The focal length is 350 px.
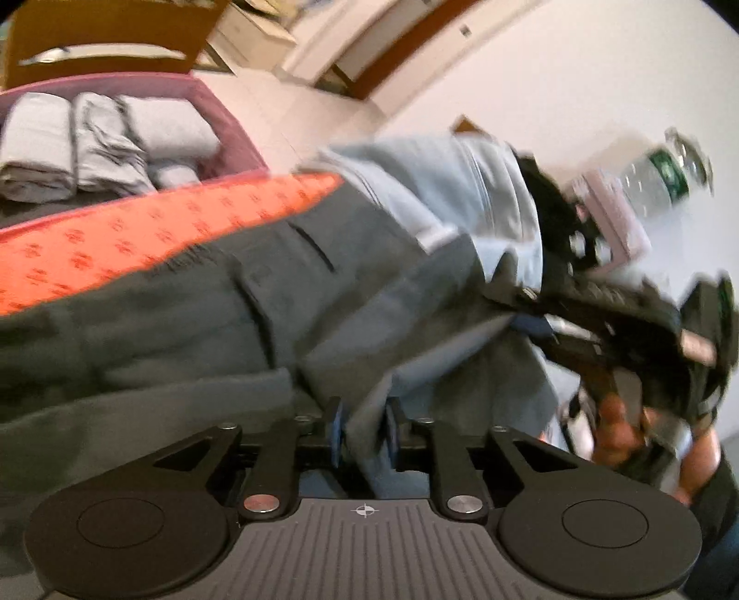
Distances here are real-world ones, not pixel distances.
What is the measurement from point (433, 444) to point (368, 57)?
393.3 centimetres

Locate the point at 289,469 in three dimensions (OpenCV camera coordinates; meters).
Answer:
(-0.017, 0.033, 0.072)

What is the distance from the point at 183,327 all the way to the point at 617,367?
25.5 cm

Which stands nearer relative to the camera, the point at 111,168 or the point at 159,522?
the point at 159,522

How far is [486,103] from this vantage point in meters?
0.973

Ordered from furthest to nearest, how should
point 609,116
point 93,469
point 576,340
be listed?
point 609,116
point 576,340
point 93,469

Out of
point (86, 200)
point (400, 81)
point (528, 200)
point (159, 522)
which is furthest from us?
point (400, 81)

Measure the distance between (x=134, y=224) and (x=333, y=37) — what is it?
9.571ft

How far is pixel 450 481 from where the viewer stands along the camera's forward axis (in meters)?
0.067

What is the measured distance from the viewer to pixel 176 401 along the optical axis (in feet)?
0.389

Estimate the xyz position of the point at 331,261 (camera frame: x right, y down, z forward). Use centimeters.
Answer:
(-2.2, -4.0, 22.6)

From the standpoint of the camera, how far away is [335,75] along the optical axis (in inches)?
118.20

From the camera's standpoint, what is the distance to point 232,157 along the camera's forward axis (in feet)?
1.589

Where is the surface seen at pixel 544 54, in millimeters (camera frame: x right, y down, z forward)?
(612, -916, 794)

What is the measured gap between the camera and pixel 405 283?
0.236 metres

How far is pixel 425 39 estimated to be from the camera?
2486mm

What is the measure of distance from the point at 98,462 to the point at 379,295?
0.186 meters

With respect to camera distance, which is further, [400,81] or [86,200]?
[400,81]

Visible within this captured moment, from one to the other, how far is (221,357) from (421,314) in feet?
0.466

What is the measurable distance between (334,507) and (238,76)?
262.4 cm

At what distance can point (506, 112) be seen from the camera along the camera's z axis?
0.952 meters

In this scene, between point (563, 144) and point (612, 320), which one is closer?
point (612, 320)

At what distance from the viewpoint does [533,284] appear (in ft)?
1.397
